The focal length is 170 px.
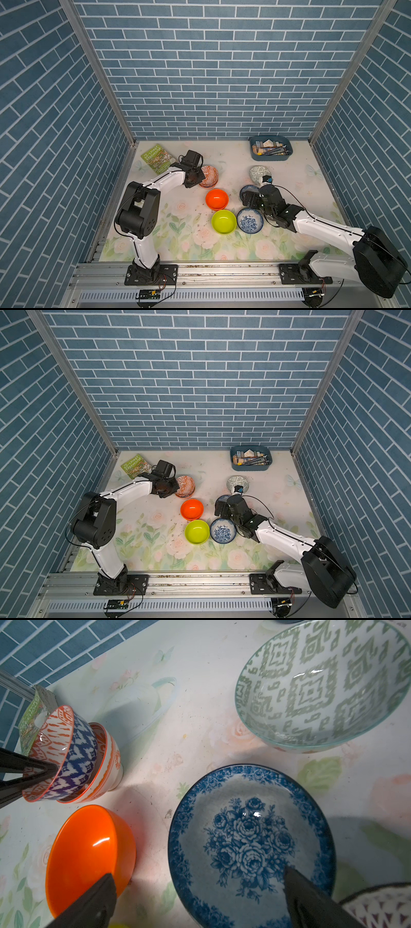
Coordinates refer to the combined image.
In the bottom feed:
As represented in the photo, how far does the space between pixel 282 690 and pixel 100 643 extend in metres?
0.524

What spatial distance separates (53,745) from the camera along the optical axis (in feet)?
0.771

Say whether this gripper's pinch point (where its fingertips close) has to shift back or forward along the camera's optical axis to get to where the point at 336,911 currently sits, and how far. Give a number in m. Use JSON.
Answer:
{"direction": "back", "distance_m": 0.031}

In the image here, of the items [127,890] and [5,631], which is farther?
[5,631]

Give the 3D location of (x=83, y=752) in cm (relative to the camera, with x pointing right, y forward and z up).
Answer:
(-13.9, 18.9, 2.3)

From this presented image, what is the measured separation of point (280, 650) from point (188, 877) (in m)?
0.219

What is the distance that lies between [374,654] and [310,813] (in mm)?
134

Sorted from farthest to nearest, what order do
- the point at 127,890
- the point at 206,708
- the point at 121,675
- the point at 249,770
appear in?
the point at 121,675 → the point at 206,708 → the point at 127,890 → the point at 249,770

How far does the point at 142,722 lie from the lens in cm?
29.9

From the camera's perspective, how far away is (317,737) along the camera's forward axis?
0.566 feet

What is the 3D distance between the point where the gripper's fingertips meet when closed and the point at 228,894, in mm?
74

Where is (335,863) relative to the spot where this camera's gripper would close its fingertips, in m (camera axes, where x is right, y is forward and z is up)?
(0.081, 0.012, 0.004)

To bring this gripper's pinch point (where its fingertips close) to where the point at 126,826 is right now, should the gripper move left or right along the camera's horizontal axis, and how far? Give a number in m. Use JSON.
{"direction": "left", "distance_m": 0.088}

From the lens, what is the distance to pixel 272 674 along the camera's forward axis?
19.4cm

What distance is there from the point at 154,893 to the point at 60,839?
0.431 ft

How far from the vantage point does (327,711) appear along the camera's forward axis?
7.12 inches

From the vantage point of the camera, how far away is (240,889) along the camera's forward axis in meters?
0.151

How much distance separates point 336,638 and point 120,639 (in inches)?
20.03

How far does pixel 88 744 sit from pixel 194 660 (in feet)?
0.706

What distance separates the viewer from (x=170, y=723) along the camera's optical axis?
27.3 centimetres

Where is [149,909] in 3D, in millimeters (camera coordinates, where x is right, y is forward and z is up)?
(-64, 190, -145)

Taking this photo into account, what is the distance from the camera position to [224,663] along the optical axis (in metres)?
0.270

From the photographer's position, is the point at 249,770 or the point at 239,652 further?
the point at 239,652

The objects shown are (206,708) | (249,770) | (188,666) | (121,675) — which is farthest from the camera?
(121,675)

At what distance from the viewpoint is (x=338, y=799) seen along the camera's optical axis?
6.38 inches

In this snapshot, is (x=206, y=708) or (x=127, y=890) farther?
(x=206, y=708)

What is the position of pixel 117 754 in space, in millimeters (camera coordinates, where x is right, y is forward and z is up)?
(-125, 240, 26)
